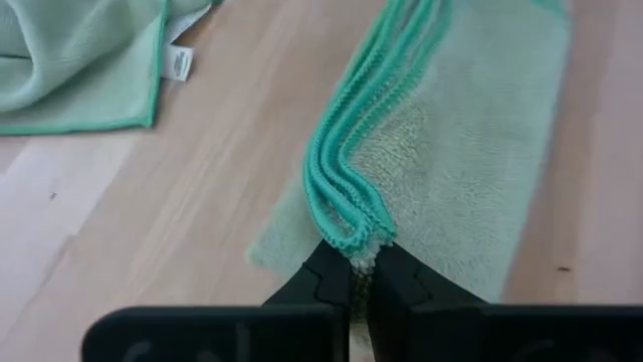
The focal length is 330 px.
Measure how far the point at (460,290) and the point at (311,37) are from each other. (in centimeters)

Estimated: 20.5 centimeters.

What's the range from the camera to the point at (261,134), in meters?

Estimated at 0.201 meters.

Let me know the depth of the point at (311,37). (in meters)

The point at (311,37) sits about 0.224 meters away.

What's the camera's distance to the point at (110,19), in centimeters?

It's about 24.0 centimeters away.

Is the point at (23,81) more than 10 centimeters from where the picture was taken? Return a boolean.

True

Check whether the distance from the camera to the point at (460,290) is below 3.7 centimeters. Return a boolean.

False

